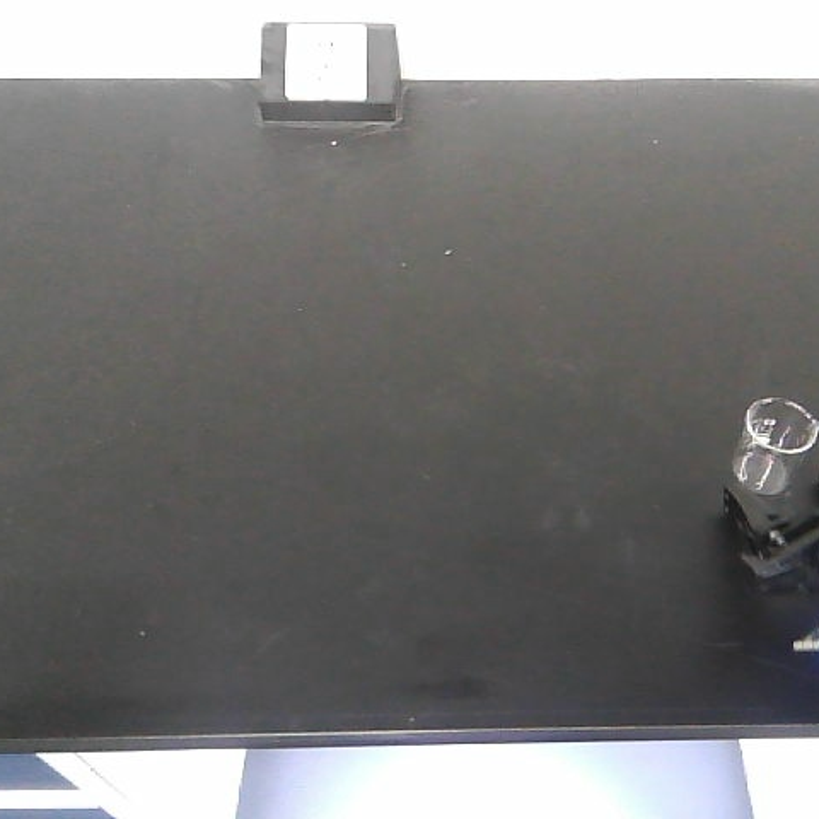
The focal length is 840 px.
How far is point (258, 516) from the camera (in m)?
0.601
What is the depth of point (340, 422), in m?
0.654
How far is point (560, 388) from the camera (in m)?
0.678
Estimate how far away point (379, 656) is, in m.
0.535
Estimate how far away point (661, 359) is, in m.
0.700
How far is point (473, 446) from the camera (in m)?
0.641
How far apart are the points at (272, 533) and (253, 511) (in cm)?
2.6
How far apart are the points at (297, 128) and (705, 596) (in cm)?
66.7
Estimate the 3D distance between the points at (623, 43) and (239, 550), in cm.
71.9
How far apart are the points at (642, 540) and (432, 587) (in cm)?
15.0
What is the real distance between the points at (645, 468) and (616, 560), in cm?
8.2
